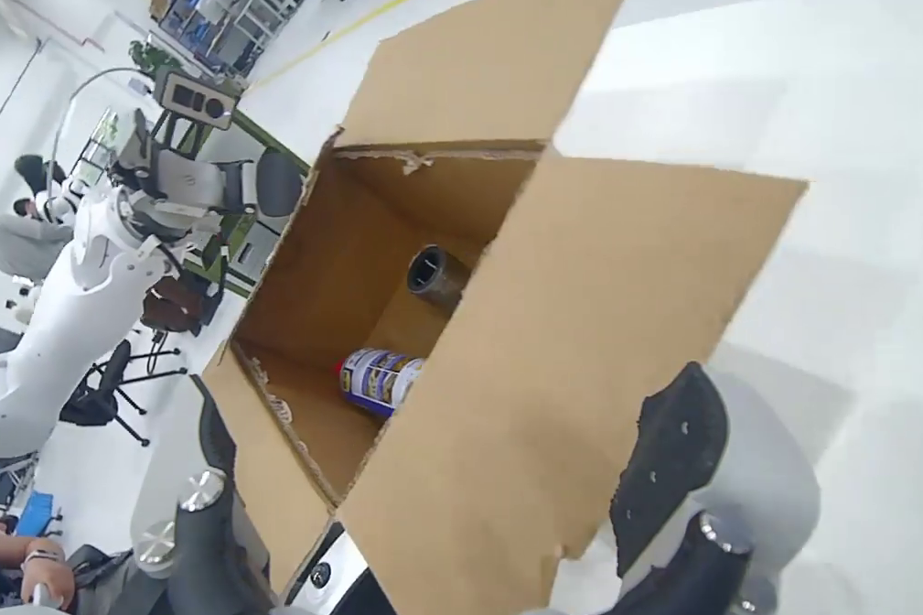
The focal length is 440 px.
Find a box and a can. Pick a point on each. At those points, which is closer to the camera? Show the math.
Box: at (321, 257), depth ≈ 49.4 cm
Can: at (384, 379), depth ≈ 40.8 cm
Comparison: 40.8 < 49.4
Closer: can
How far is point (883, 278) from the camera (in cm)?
23.1
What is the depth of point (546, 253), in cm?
20.1
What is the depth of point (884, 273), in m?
0.231
